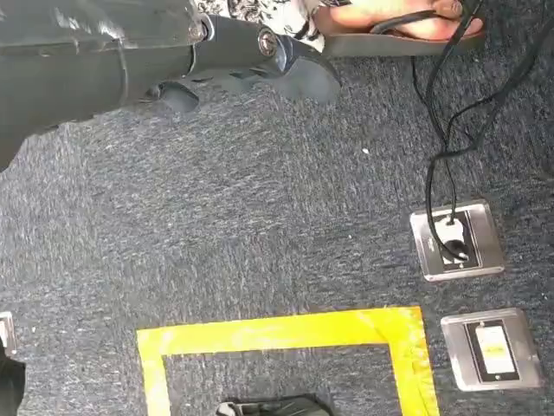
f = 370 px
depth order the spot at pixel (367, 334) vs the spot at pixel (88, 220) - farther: spot at pixel (88, 220)
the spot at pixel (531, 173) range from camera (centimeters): 58
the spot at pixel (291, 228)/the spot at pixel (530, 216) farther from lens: spot at pixel (291, 228)
